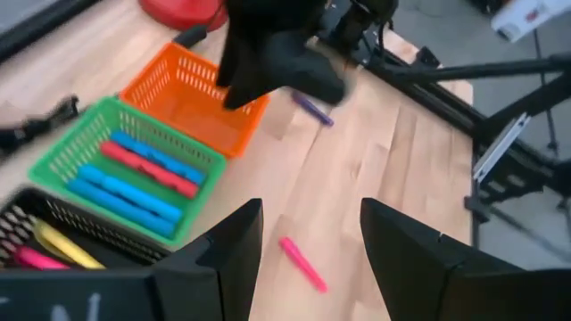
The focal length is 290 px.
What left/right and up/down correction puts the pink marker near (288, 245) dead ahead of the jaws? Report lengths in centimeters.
left by 1.0, down by 17.4
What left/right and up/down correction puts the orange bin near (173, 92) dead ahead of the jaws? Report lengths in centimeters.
left by 17.4, up by 1.0
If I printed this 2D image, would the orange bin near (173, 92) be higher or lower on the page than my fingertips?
higher
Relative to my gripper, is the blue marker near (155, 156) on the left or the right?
left
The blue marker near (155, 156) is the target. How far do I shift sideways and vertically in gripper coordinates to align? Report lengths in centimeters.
left by 17.1, down by 5.6
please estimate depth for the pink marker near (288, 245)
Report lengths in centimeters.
37.5
